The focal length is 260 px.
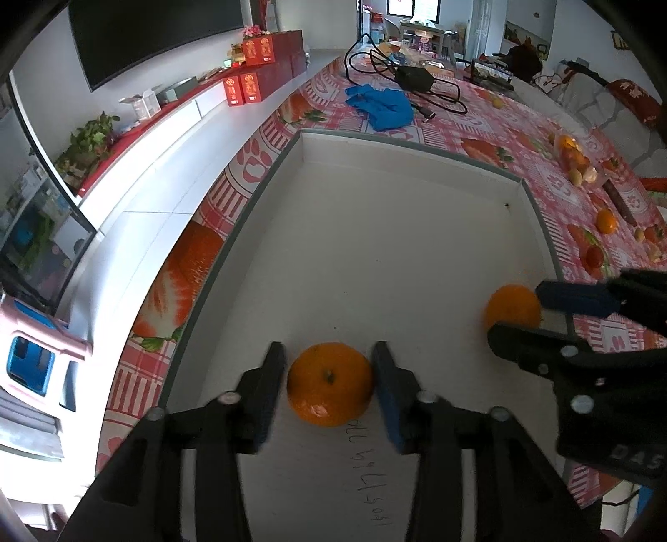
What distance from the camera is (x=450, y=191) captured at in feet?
0.65

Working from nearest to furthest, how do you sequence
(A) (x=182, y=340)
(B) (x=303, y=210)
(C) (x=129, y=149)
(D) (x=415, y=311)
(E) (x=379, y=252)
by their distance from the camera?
1. (A) (x=182, y=340)
2. (D) (x=415, y=311)
3. (E) (x=379, y=252)
4. (B) (x=303, y=210)
5. (C) (x=129, y=149)

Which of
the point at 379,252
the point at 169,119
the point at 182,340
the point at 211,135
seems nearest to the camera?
the point at 182,340

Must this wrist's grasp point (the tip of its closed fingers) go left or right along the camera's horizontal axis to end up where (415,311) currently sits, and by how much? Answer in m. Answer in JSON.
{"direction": "right", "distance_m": 0.052}

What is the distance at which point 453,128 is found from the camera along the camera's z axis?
0.27 meters

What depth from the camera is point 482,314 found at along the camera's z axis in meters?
0.14

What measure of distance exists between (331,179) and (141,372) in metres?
0.20

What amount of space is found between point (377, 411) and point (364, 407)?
2.3 cm

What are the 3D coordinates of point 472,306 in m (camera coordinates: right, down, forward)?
(0.091, 0.014, 0.142)

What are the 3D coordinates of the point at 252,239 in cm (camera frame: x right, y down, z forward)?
(-4.8, -2.8, 15.7)

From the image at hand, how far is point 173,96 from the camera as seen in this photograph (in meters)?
1.17

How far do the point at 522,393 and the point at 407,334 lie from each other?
0.283ft

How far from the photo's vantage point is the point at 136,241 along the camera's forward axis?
35.60 inches

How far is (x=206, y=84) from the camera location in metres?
1.34

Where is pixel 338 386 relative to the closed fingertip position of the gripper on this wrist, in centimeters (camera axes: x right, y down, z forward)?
(0.4, 0.4, -3.9)

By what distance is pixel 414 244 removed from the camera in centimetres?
16.7

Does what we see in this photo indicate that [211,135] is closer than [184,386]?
No

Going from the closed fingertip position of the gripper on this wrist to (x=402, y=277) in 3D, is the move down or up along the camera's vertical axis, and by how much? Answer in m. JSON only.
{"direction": "up", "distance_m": 0.039}

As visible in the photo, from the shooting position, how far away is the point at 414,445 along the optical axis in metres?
0.06

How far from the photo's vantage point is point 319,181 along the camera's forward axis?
0.664ft

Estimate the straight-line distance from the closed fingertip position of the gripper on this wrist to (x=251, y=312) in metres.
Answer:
0.05

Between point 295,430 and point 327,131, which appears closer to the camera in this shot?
point 295,430

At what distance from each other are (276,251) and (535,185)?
0.31 meters

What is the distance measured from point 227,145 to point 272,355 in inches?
60.04

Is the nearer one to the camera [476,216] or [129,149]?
[476,216]

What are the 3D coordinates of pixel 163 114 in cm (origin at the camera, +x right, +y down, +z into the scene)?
(-101.8, -105.2, 108.2)

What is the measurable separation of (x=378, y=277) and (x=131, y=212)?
4.575 ft
